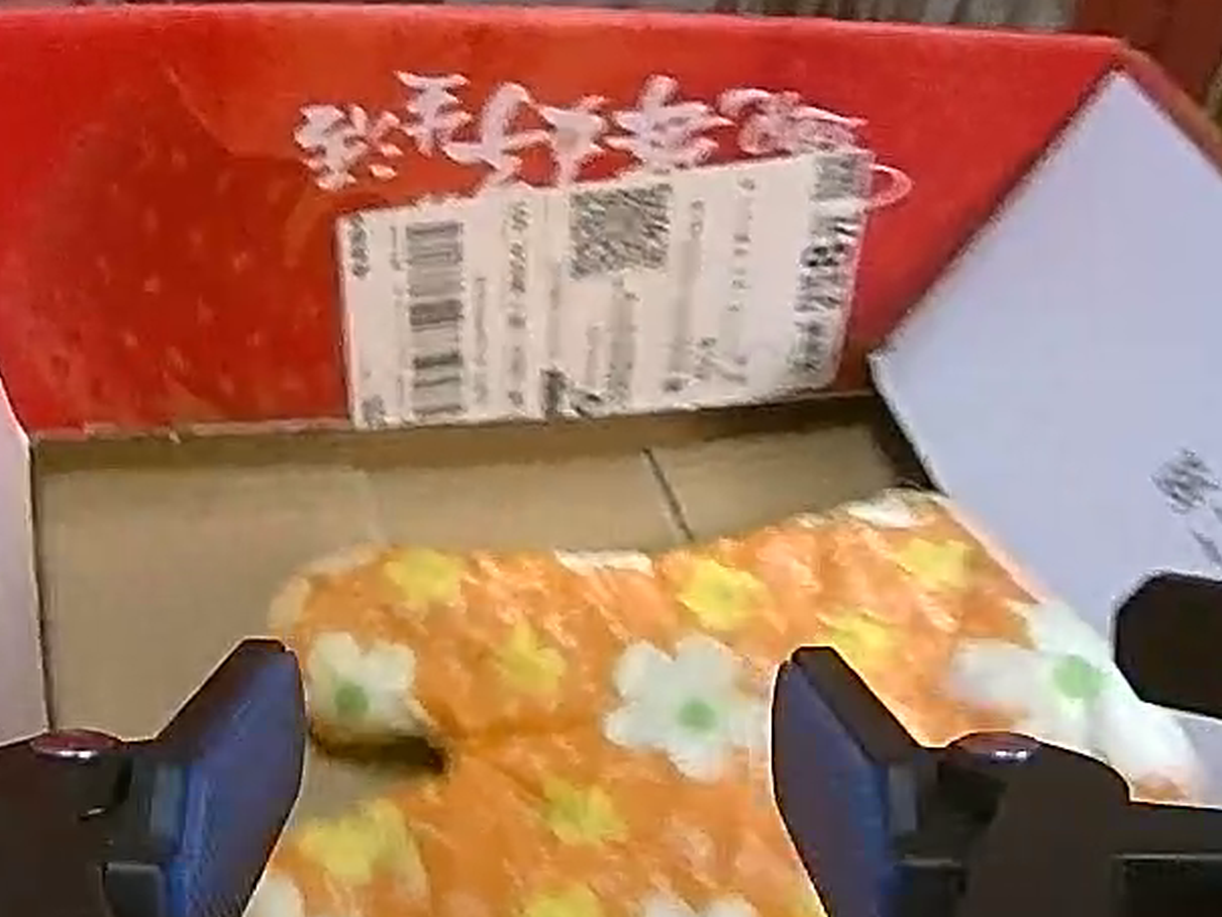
**Question:** Length of the barcode sticker located at [675, 291]?
**Answer:** I'd say 0.13m.

**Question:** Which would the camera see as farther away: the barcode sticker located at [675, 291] or the orange flowered cloth located at [584, 911]?
**Answer:** Looks like the barcode sticker.

